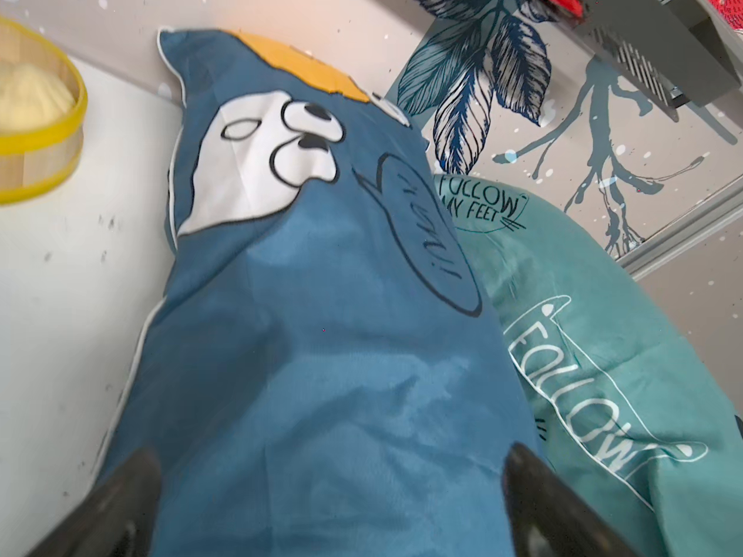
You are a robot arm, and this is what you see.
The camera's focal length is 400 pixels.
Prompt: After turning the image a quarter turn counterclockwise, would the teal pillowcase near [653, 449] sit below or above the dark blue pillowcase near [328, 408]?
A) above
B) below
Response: A) above

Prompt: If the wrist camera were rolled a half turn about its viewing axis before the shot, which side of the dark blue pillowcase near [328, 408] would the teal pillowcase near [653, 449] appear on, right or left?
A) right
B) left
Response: B) left

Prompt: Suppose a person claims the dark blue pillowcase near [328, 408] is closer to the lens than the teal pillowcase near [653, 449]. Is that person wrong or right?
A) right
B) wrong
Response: A) right

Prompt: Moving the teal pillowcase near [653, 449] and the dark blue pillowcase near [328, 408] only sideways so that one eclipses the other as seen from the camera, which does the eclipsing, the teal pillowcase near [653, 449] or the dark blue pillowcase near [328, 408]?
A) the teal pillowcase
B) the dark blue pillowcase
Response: B) the dark blue pillowcase

